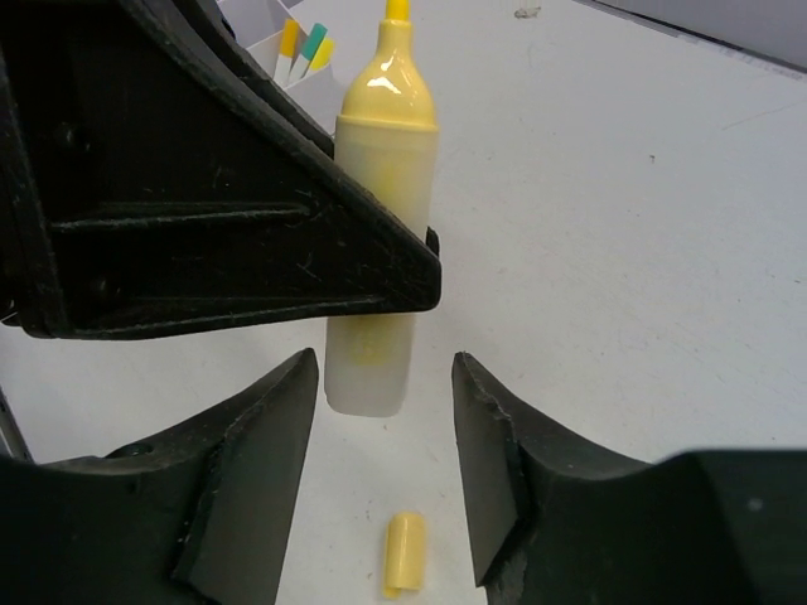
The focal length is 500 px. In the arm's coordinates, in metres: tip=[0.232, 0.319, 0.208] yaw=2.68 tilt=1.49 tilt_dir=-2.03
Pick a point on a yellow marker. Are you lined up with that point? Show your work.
Yellow marker: at (405, 557)
Where the gripper would land if lowered straight down: (382, 364)
Offset right in the image ≈ -0.016 m (as if seen from straight overhead; perspective puts the point's pixel right of the landing spot)
Offset up in the image ≈ -0.029 m
Image right, in the arm's axes = (cos(yaw), sin(yaw)) = (cos(2.68), sin(2.68)) = (-0.895, 0.445)
Image up, in the arm's axes = (-sin(yaw), cos(yaw)) = (-0.445, -0.895)
Move = offset right × image right + offset up × image up = -0.016 × (-0.895, 0.445) + (-0.029) × (-0.445, -0.895) = (0.027, 0.019) m
Target = tip + move = (0.232, 0.319) + (0.027, 0.019) = (0.259, 0.338) m
Distance to move = √(0.027² + 0.019²) = 0.033 m
Lined up (within 0.02 m)? 0.033 ≥ 0.02, so no
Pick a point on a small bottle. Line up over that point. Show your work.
Small bottle: at (387, 119)
Where the gripper would land if lowered straight down: (382, 364)
Offset right in the image ≈ 0.012 m
Offset up in the image ≈ 0.021 m
Image right, in the arm's axes = (cos(yaw), sin(yaw)) = (cos(2.68), sin(2.68)) = (-0.895, 0.445)
Image up, in the arm's axes = (-sin(yaw), cos(yaw)) = (-0.445, -0.895)
Move = offset right × image right + offset up × image up = 0.012 × (-0.895, 0.445) + 0.021 × (-0.445, -0.895) = (-0.020, -0.013) m
Target = tip + move = (0.232, 0.319) + (-0.020, -0.013) = (0.212, 0.306) m
Distance to move = √((-0.020)² + (-0.013)²) = 0.024 m
Lined up to begin with (within 0.02 m)? 0.024 ≥ 0.02, so no
